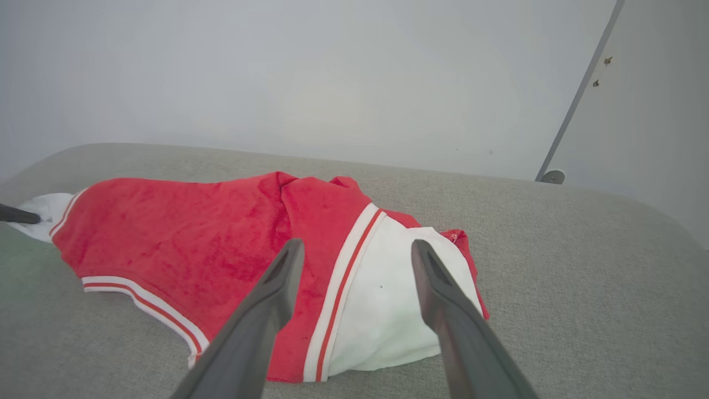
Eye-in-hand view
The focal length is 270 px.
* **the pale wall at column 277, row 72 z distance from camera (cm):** 50
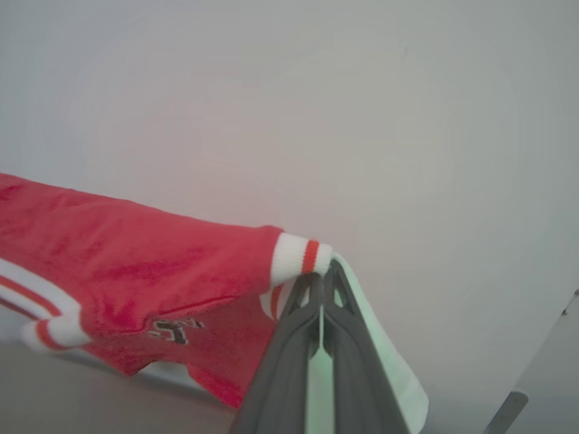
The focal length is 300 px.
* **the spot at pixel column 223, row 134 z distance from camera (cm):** 33
